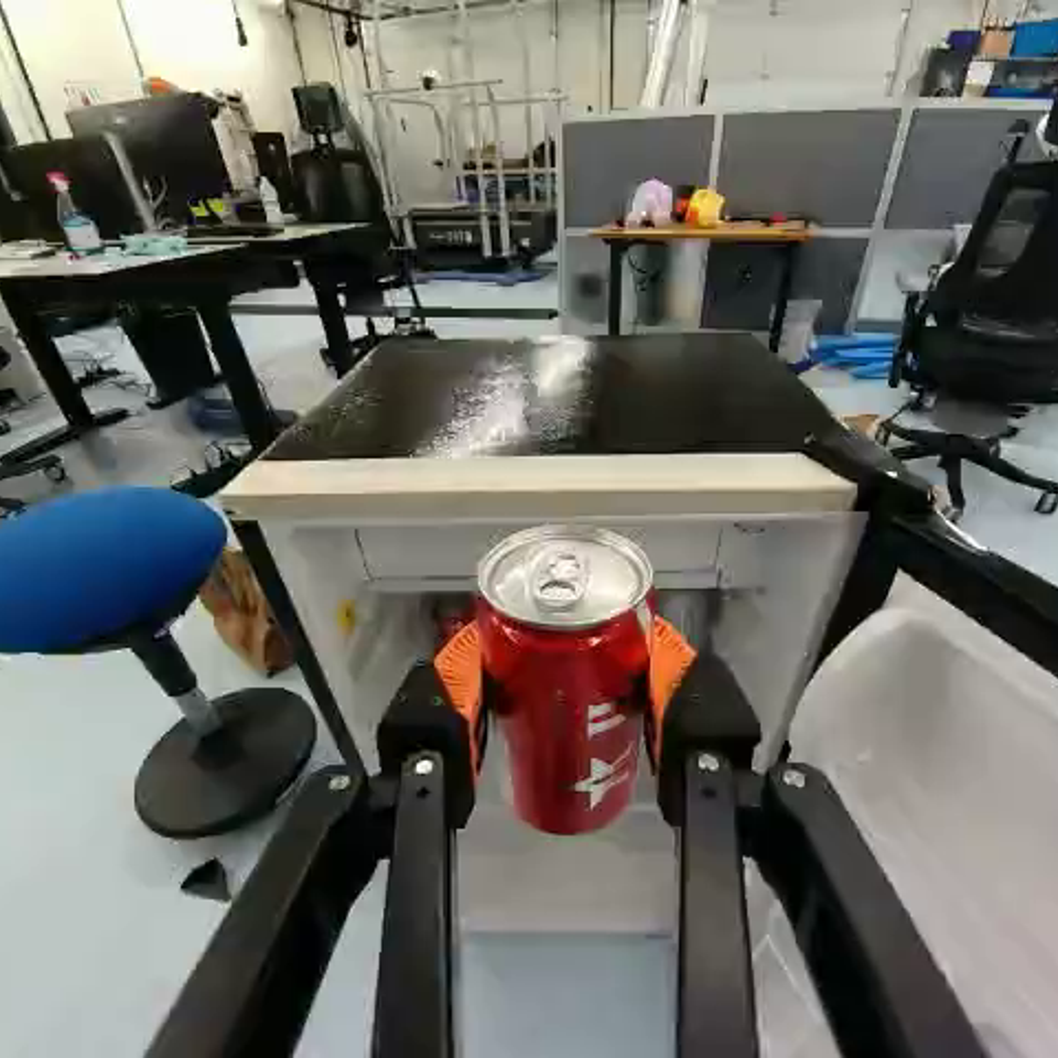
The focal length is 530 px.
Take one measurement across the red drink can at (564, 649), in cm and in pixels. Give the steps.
True span ≈ 11.6 cm
Endpoints: (564, 527), (564, 832)
Apparent span = 832 - 527 = 305 px
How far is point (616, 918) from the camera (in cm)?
81.8
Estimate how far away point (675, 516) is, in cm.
36.0
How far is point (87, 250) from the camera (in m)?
1.746
